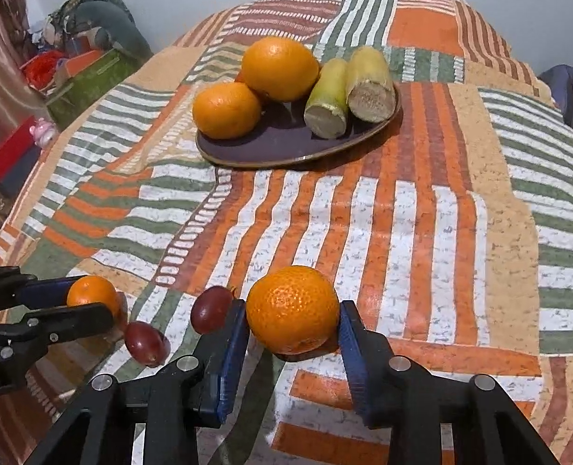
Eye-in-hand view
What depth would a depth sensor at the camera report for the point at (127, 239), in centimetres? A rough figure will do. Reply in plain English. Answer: Along the camera's viewing axis, the point at (127, 239) is 20 centimeters out.
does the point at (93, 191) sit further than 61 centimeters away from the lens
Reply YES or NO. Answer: NO
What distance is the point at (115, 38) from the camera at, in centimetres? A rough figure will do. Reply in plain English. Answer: From where the picture was taken, the point at (115, 38) is about 108 centimeters away.
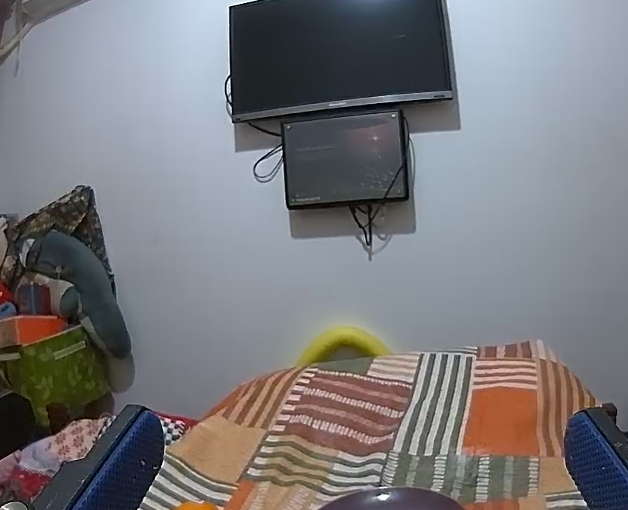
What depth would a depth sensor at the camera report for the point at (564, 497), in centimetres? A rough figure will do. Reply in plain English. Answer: Along the camera's viewing axis, the point at (564, 497) is 46 centimeters out.
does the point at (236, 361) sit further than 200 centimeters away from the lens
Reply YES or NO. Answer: NO
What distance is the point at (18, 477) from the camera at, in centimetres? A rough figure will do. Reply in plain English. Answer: From where the picture was taken, the point at (18, 477) is about 88 centimeters away.
